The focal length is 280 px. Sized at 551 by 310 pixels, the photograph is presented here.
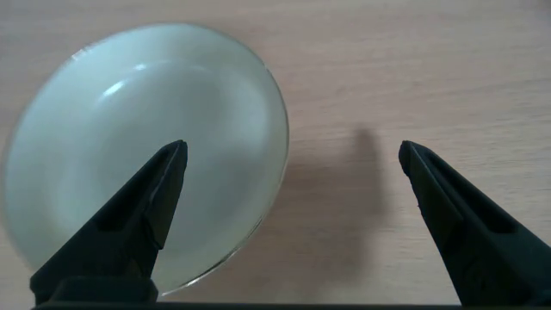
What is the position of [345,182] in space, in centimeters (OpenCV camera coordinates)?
(3.6, 1.5, 14.1)

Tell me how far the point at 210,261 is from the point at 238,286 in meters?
0.019

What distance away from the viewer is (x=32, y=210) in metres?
0.133

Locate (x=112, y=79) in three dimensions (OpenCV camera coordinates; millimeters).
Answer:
(-92, -42, 160)

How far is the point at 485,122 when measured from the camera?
149 mm

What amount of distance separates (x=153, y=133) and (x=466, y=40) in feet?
0.639

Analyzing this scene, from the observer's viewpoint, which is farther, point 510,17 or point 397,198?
point 510,17

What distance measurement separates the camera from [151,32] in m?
0.151

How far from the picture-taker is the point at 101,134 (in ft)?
0.520

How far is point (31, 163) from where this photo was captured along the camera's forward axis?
0.458ft

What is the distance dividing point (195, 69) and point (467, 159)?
158mm

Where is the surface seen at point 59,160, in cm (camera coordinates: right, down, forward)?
(-11.5, 0.4, 15.1)

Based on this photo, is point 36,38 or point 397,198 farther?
point 36,38

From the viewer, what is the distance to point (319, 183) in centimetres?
14.1

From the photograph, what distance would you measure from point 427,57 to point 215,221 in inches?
6.07

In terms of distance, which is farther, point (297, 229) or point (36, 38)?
point (36, 38)

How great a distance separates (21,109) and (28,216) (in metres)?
0.079

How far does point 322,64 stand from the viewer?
170 mm

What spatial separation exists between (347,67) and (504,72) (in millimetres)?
89

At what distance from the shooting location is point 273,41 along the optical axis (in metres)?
0.179

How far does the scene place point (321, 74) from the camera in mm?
167
